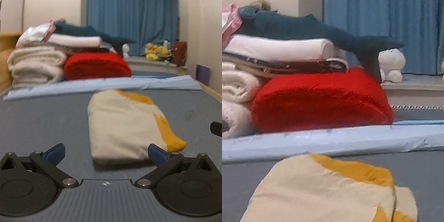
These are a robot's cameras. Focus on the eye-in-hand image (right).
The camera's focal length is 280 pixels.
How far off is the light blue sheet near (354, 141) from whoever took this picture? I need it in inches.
~39.1 inches

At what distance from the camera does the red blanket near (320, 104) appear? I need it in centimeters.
~111.3 centimeters

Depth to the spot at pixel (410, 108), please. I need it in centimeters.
~151.9 centimeters

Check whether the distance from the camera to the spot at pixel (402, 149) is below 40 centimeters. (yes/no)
no

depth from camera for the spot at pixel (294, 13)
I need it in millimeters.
~1635 millimeters

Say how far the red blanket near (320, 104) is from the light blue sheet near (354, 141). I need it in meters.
~0.221 meters

